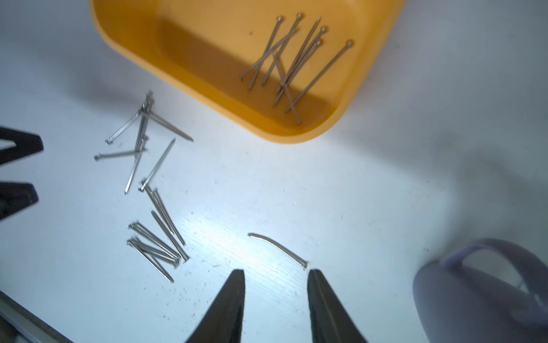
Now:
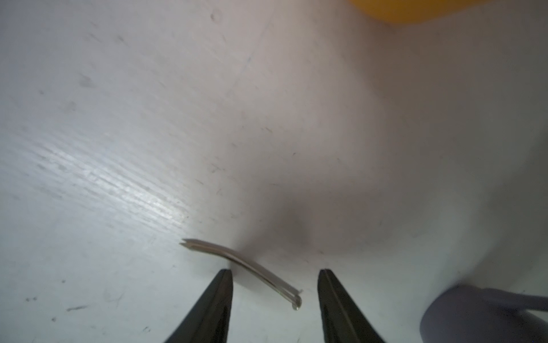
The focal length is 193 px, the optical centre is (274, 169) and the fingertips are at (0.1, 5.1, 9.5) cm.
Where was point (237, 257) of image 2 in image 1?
[272, 241]
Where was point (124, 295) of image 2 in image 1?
[231, 260]
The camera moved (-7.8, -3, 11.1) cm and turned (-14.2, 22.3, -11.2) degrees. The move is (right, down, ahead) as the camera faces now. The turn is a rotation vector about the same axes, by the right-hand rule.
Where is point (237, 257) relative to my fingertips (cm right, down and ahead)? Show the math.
Same point in image 1: (272, 241)
Lens distortion: small
Corrected for the turn = (272, 241) rotated by (14.2, -22.3, 11.2) degrees = (185, 185)
Disparity in y = 185 - 257 = -72 px
Pixels from centre = 185 - 169 = 16 px
Depth = (focal length · move down - pixels from centre · move ahead) / disparity = (193 · (-3) - 16 · 11.1) / (-72) = (-579 - 177.6) / (-72) = -756.6 / (-72) = 10.5 cm
Right of the camera ≈ -2.0 cm
Down from the camera ≈ 4.5 cm
From the fingertips = (right, down, depth) - fingertips = (-2.0, 4.5, 10.5) - (0.1, 5.1, 9.5) = (-2.1, -0.6, 1.0) cm
Between the fingers? maybe
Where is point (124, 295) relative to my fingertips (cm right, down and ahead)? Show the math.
Same point in image 1: (231, 260)
Lens distortion: small
Corrected for the turn = (231, 260) rotated by (14.2, -22.3, 11.2) degrees = (132, 199)
Disparity in y = 199 - 295 = -96 px
Pixels from centre = 199 - 169 = 30 px
Depth = (focal length · move down - pixels from centre · move ahead) / disparity = (193 · (-3) - 30 · 11.1) / (-96) = (-579 - 333) / (-96) = -912 / (-96) = 9.5 cm
Right of the camera ≈ -7.4 cm
Down from the camera ≈ 5.8 cm
From the fingertips = (right, down, depth) - fingertips = (-7.4, 5.8, 9.5) - (0.1, 5.1, 9.5) = (-7.5, 0.7, 0.0) cm
Between the fingers? no
